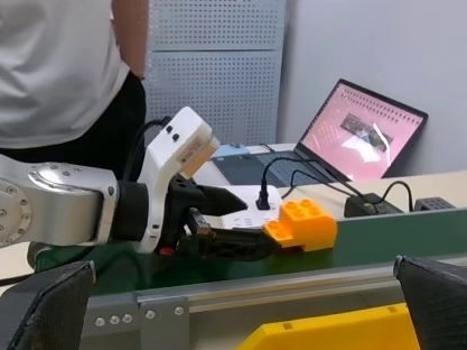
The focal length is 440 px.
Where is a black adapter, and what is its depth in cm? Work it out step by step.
Pixel: (370, 205)
Endpoints: (345, 206), (390, 203)
Size in the image = sqrt((390 - 345)^2 + (206 - 203)^2) = 45 px
Real size ≈ 6.1 cm
Depth = focal length * real size / size in the image = 440 * 6.1 / 45 = 59.6 cm
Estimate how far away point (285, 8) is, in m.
1.422
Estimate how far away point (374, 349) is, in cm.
35.0
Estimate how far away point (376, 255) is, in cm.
41.8
